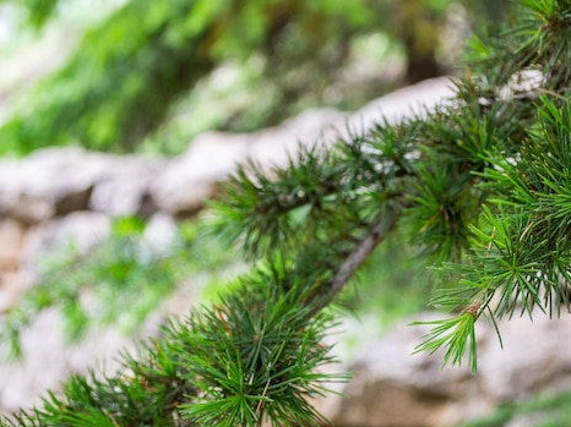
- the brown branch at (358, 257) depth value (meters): 0.77
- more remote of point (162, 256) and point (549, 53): point (162, 256)
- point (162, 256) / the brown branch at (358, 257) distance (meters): 0.40
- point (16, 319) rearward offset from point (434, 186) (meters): 0.32
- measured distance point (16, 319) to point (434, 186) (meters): 0.54
